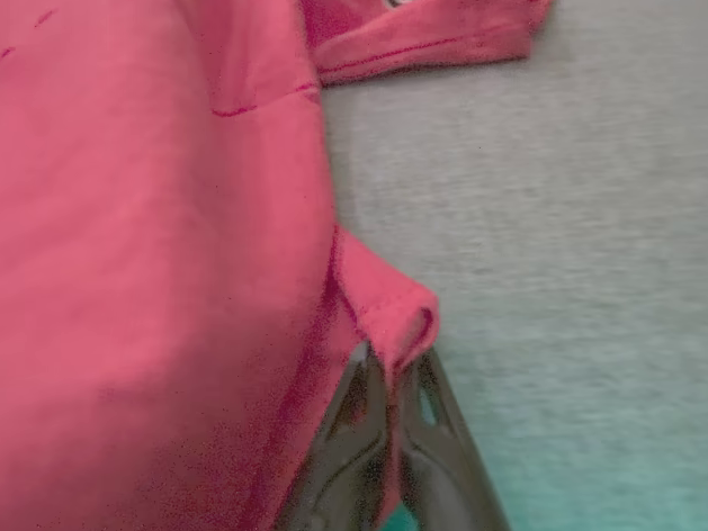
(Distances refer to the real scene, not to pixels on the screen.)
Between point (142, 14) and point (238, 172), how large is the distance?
1.84 inches

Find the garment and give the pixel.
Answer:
[3,255]

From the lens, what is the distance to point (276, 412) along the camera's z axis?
0.098m

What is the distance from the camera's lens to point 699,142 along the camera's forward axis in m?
0.137

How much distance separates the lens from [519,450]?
3.71 inches

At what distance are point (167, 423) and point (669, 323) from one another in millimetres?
94

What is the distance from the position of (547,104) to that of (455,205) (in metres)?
0.047

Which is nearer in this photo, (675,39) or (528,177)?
(528,177)

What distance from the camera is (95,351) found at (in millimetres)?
88

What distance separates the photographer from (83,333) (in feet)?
0.298

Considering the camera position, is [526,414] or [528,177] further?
[528,177]

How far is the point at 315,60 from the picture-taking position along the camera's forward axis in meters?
0.177

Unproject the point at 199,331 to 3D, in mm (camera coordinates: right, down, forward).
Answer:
(-25, 11, 93)

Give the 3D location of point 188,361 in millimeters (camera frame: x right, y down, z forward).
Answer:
(-26, 15, 89)

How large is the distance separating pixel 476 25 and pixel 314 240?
9.3 centimetres

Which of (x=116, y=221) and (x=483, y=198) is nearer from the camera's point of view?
(x=116, y=221)

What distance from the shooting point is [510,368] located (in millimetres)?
104

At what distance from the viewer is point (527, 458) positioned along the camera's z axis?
9.3 centimetres
